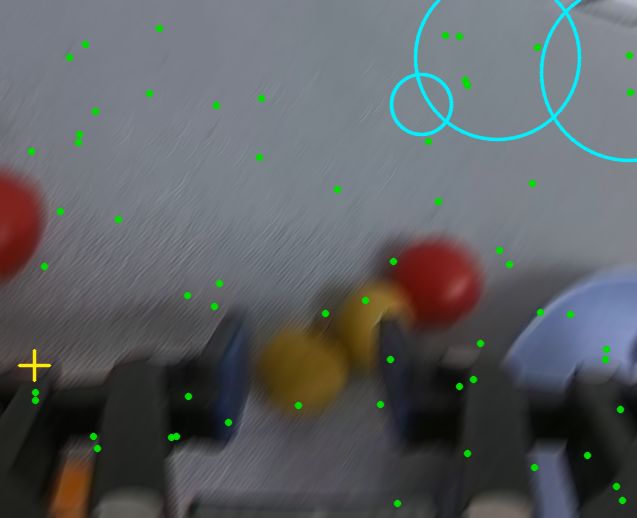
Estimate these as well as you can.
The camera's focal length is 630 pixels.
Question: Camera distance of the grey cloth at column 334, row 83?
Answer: 237mm

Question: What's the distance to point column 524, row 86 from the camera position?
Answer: 276mm

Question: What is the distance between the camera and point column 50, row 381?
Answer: 92mm

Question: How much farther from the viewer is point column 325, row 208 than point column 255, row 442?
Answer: 33mm

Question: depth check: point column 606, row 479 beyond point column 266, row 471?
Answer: no

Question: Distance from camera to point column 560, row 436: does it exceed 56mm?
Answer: yes

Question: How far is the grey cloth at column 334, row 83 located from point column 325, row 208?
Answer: 53mm

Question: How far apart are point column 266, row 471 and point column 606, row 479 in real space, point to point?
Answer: 130mm

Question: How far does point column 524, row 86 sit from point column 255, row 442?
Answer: 199mm

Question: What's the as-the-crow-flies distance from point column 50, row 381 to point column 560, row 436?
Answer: 83mm

